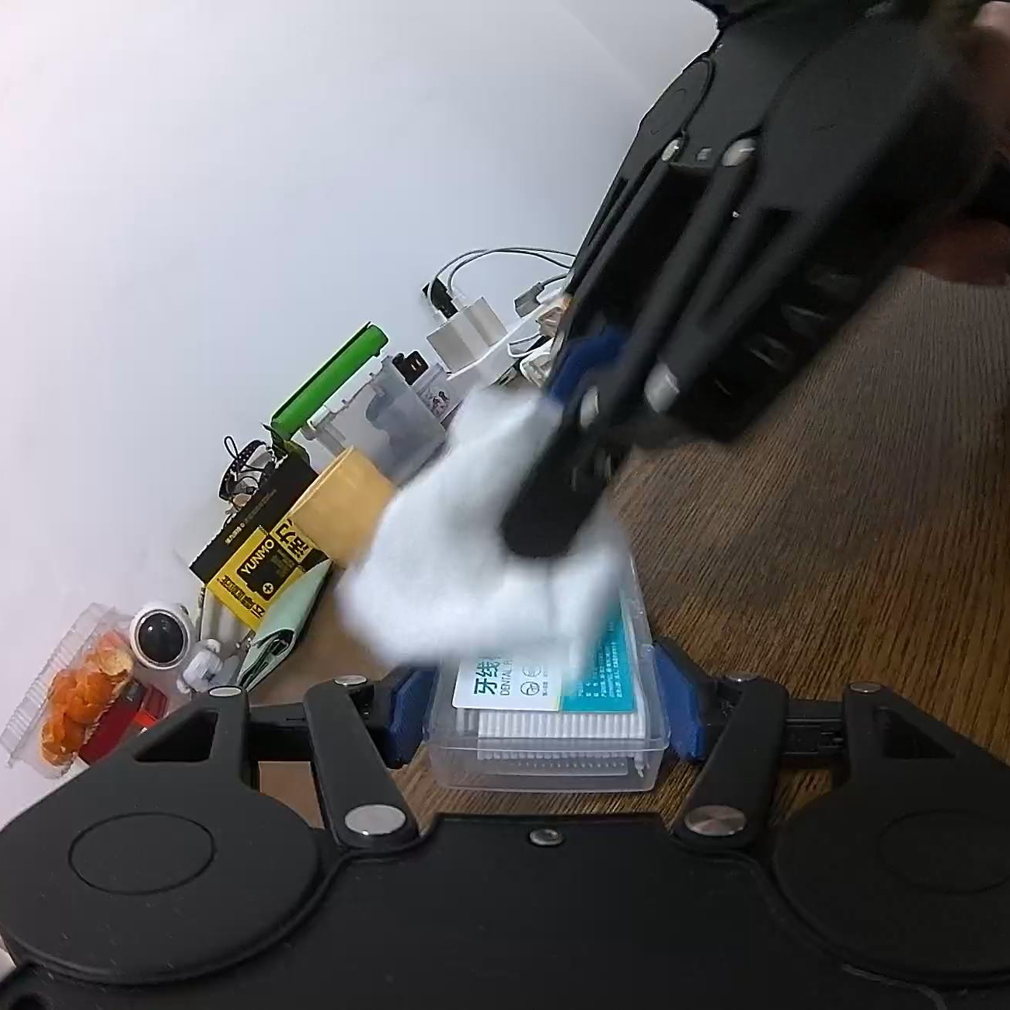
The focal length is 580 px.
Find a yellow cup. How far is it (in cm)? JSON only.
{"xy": [342, 505], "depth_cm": 49.2}
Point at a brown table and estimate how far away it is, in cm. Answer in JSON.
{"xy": [881, 545], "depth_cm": 14.4}
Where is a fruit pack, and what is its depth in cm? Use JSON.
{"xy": [77, 700], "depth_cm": 44.0}
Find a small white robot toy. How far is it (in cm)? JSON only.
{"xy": [164, 642], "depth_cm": 52.7}
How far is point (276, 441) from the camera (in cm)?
65.4
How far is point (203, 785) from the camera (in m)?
0.059
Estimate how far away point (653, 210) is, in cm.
13.5
